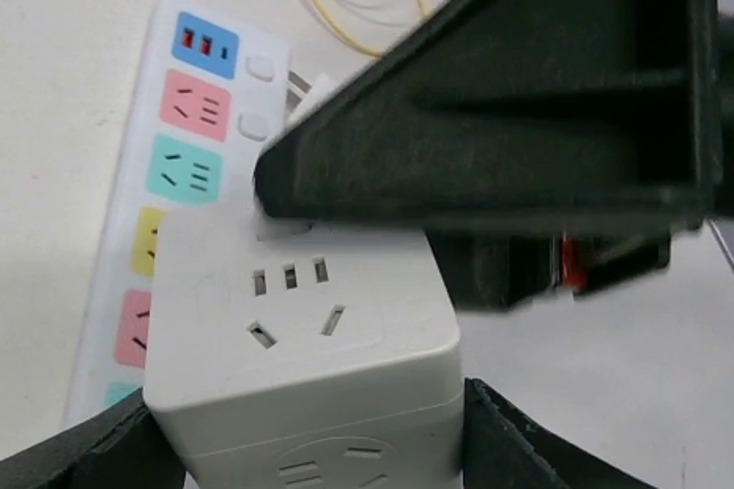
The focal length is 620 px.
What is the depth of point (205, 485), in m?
0.129
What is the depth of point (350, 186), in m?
0.116
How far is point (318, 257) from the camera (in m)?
0.126
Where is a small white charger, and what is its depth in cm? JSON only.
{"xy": [304, 388], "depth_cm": 10.9}
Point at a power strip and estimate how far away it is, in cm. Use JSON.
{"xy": [210, 89], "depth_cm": 32.2}
